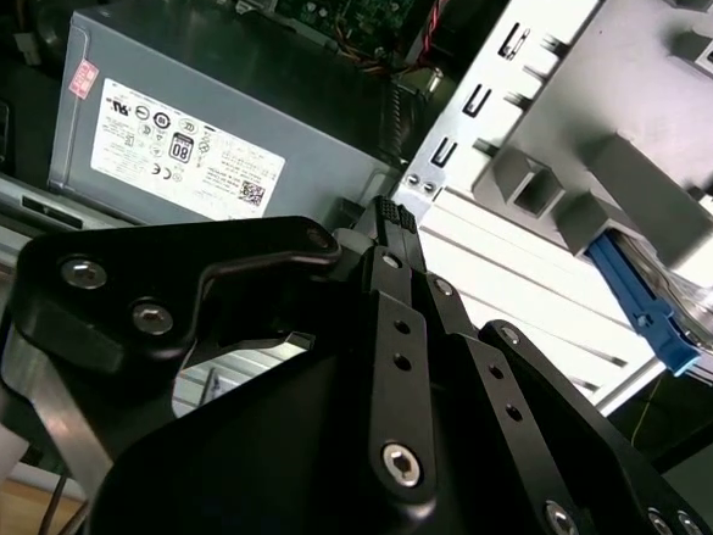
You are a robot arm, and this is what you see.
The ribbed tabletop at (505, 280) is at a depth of 0.42 m.
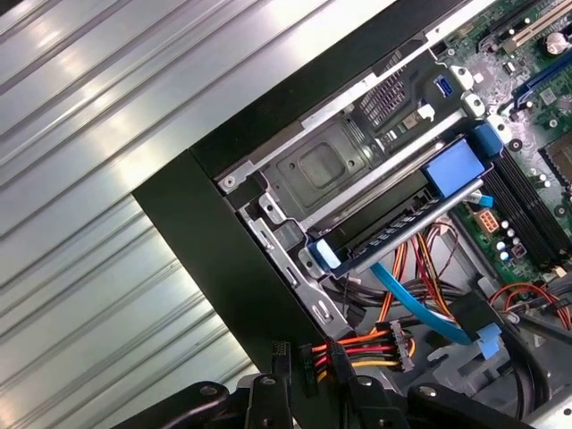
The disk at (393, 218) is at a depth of 0.19 m.
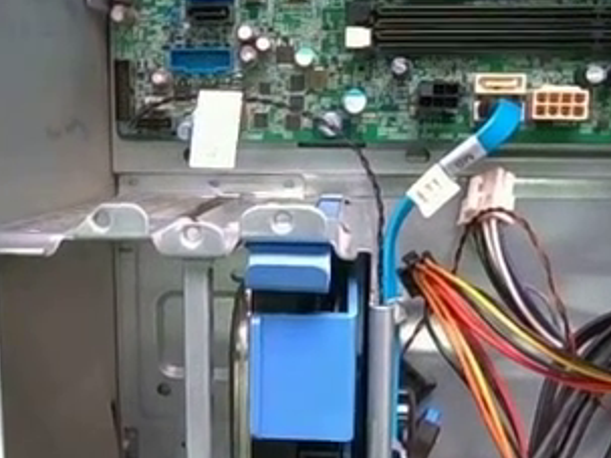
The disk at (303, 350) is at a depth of 0.16 m.
